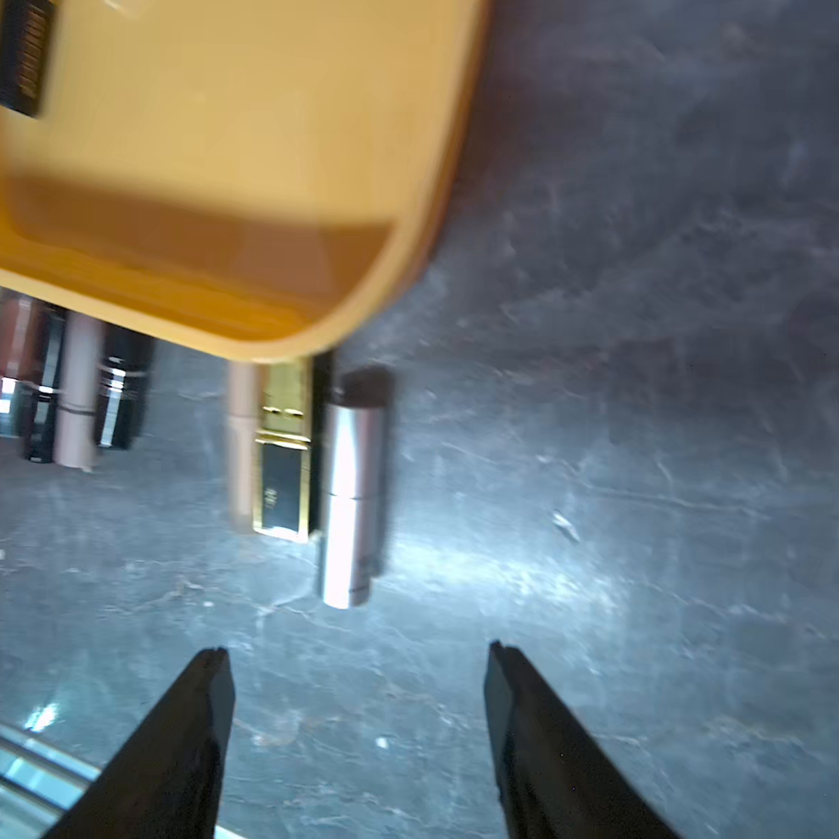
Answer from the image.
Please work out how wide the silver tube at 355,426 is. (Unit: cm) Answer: 2.2
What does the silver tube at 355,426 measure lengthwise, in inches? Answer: 2.9
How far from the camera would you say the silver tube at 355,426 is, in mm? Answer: 175
